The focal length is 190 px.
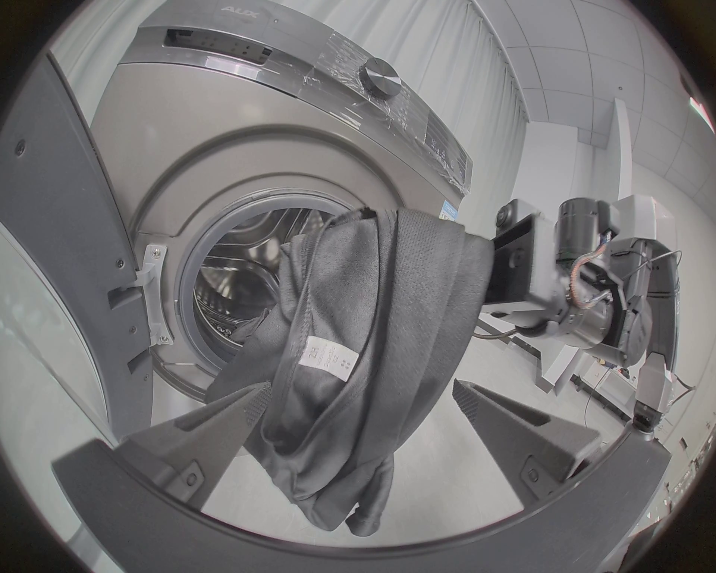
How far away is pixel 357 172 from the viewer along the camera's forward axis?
0.236 m

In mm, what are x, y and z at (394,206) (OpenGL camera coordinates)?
(58, 124, -292)

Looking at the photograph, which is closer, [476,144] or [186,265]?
[186,265]

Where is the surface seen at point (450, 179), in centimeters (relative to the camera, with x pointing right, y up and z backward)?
(17.7, 20.0, -31.9)

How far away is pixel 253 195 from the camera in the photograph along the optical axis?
0.180 meters

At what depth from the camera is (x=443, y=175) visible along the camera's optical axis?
305mm

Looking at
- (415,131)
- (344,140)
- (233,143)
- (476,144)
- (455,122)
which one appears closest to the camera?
(233,143)

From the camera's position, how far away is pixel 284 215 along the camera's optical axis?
468mm

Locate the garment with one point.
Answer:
(372,313)

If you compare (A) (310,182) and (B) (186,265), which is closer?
(B) (186,265)

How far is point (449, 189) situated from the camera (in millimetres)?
334

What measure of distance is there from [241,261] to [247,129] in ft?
1.248

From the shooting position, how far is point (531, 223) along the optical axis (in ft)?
0.260

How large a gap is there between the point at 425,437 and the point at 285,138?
2.978ft

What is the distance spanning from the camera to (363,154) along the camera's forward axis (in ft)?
0.720

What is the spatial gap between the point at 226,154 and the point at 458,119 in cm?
147.0

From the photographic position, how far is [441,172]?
11.73 inches

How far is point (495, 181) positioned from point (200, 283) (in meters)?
2.308
